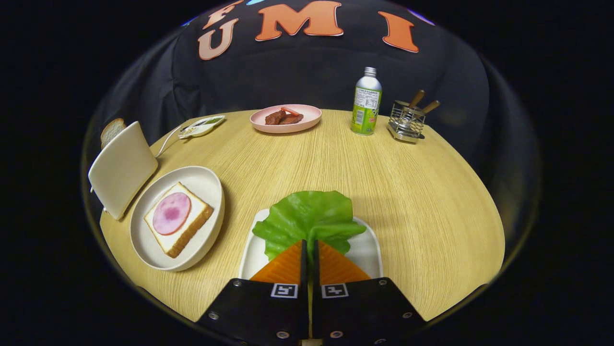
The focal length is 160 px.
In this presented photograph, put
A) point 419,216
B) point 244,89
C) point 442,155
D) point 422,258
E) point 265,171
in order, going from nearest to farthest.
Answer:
point 422,258 → point 419,216 → point 265,171 → point 442,155 → point 244,89

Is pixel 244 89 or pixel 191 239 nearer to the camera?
pixel 191 239

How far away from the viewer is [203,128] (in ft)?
1.340

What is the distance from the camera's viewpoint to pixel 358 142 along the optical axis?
341 mm

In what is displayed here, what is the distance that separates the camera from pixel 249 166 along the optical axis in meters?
0.274

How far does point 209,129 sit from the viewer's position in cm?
40.6

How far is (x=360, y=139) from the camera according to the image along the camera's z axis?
0.351m

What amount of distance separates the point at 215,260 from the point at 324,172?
22.2cm

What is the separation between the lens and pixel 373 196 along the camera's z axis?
0.219 meters

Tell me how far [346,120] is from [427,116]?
0.421 metres

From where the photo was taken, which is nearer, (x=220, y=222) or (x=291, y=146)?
(x=220, y=222)

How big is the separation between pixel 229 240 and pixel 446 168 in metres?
0.452

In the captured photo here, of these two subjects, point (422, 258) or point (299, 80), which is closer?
point (422, 258)

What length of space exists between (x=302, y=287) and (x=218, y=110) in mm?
952

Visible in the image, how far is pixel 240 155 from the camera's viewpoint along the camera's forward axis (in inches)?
11.91

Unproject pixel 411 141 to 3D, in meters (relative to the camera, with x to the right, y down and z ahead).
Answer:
(0.259, -0.112, 0.340)

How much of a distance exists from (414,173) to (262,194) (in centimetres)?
27.6

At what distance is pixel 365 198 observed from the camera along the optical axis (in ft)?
0.710

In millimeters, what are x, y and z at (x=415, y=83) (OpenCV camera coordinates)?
(416, -438, 405)

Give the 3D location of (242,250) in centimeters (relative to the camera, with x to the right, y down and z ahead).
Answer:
(-8.2, 9.7, 15.7)

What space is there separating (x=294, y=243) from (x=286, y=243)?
0.017 m

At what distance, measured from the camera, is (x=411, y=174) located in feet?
0.838

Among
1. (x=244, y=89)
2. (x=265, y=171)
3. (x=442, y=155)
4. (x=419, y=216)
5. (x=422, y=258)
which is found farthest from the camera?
(x=244, y=89)
